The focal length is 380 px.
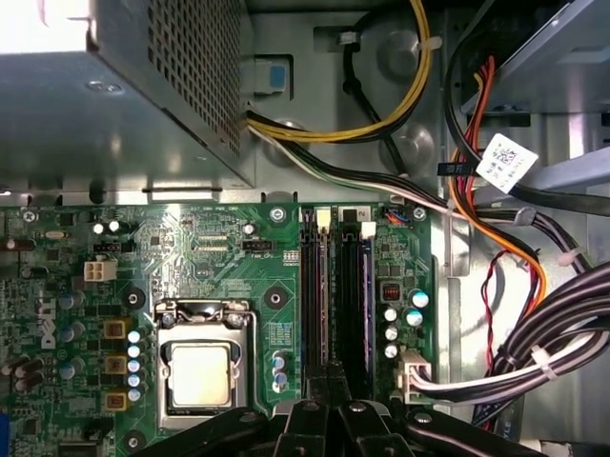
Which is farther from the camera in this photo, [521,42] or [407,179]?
[407,179]

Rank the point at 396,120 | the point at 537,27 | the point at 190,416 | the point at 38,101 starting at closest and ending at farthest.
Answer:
the point at 38,101 → the point at 537,27 → the point at 396,120 → the point at 190,416

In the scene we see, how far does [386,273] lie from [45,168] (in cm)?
15.7

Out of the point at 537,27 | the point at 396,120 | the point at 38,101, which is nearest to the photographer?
the point at 38,101

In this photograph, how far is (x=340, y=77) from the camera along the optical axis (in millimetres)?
207

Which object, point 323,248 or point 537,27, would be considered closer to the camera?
point 537,27

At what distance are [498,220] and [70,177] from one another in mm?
194

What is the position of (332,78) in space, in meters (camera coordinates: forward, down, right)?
(0.207, -0.085, 0.016)

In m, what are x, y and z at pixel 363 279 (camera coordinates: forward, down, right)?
(0.180, 0.022, 0.029)

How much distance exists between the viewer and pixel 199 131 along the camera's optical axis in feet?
0.36

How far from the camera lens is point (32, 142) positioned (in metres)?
0.11

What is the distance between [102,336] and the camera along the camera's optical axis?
0.20 m

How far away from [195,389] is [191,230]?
8.1 centimetres

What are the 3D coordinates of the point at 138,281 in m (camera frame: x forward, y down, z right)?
(0.197, 0.026, -0.086)

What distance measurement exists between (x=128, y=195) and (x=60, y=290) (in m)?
0.06

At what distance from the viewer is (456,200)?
17.3 cm

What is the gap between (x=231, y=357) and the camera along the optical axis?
190 millimetres

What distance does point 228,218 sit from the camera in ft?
0.65

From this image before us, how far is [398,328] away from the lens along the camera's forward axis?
18.5 centimetres

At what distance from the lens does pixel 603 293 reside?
127 mm

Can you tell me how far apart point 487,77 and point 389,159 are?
0.06 m

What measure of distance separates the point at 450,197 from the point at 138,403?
0.19m

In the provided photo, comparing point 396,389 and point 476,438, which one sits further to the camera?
point 396,389
